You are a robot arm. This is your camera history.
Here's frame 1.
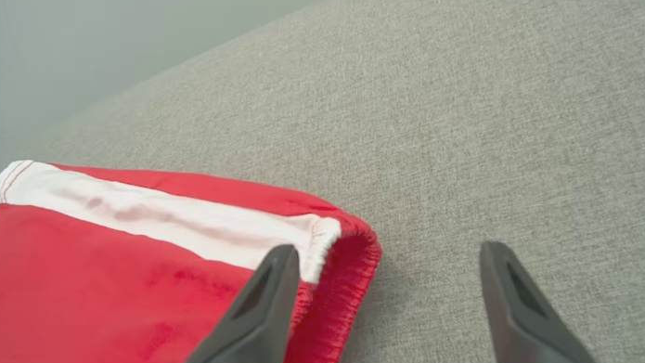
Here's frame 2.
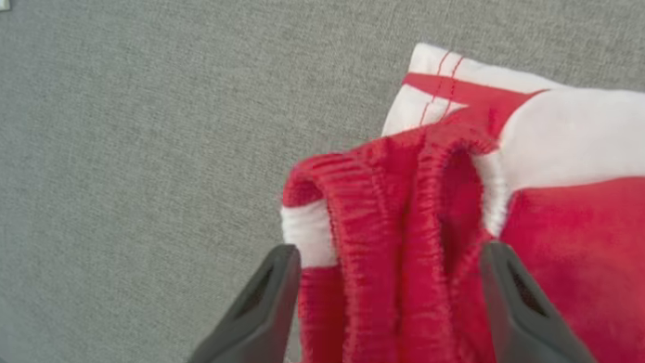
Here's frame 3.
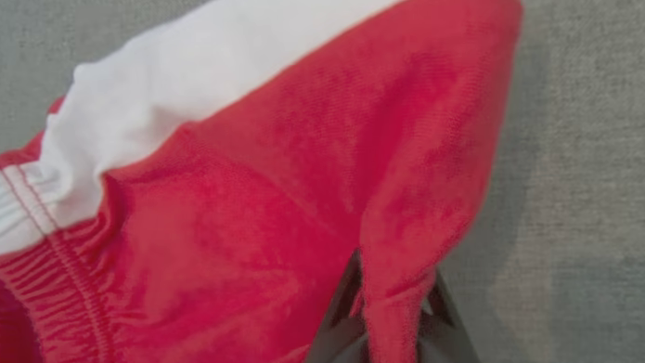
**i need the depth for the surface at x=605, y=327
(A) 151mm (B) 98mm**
(B)

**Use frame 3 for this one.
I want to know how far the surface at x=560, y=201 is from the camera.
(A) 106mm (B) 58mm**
(A)

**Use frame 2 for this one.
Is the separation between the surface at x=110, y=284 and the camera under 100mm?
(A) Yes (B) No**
(B)

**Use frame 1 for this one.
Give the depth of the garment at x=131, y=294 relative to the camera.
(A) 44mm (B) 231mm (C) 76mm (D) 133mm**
(B)

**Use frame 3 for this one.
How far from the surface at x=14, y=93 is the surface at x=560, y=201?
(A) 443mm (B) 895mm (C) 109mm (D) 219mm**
(D)

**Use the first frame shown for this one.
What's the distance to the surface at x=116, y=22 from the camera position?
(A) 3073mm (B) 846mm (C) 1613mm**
(B)

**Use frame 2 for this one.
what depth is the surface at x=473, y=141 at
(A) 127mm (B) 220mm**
(A)

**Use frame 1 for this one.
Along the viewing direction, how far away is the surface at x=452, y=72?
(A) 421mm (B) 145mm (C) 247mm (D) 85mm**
(C)

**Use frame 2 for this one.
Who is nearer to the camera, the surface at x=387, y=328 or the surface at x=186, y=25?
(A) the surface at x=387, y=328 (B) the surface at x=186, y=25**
(A)

